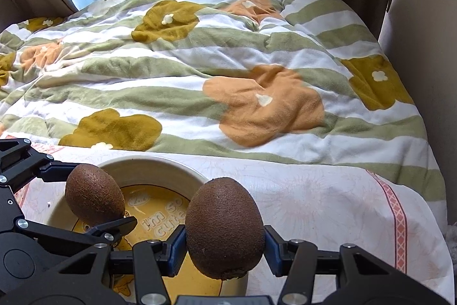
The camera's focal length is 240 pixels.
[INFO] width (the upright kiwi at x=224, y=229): 1.7 inches
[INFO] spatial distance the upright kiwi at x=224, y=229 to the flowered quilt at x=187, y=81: 20.1 inches
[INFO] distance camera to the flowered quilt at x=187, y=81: 21.8 inches
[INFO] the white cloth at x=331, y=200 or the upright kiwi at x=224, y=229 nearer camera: the upright kiwi
